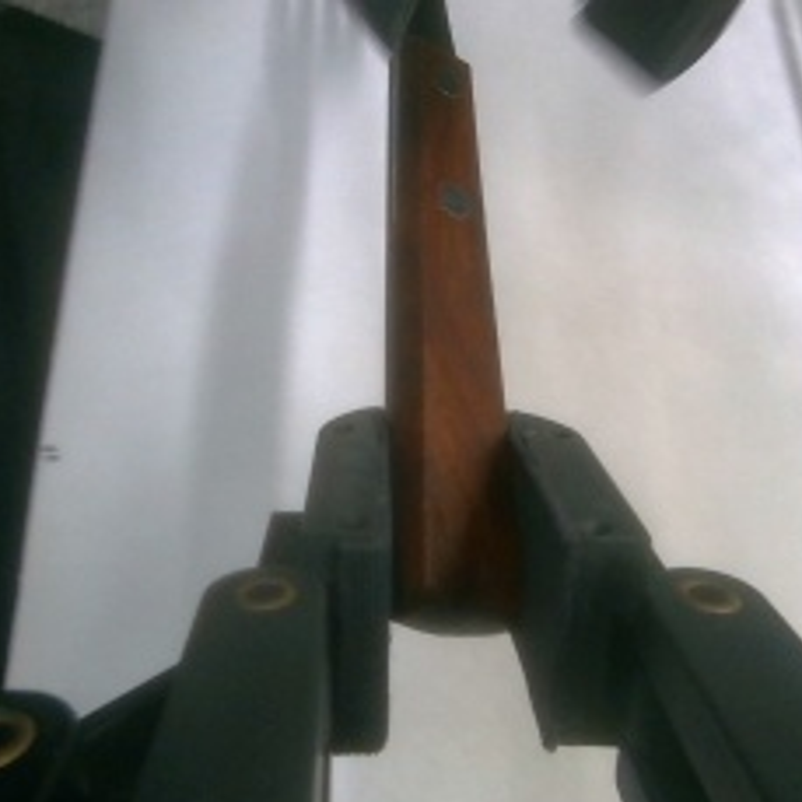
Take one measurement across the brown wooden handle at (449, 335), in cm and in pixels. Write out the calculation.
Actual size ≈ 1.2 cm
Endpoints: (391, 338), (496, 333)
Size in the image = √((496 - 391)² + (338 - 333)²) = 105 px
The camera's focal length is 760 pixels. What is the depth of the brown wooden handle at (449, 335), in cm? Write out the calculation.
Distance from the camera = focal length × actual size / size in the image = 760 × 1.2 / 105 = 8.7 cm
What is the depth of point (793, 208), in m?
0.237
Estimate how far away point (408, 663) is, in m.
0.144
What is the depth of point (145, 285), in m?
0.150
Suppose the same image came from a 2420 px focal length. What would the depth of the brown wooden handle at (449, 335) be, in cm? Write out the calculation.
Distance from the camera = focal length × actual size / size in the image = 2420 × 1.2 / 105 = 27.7 cm
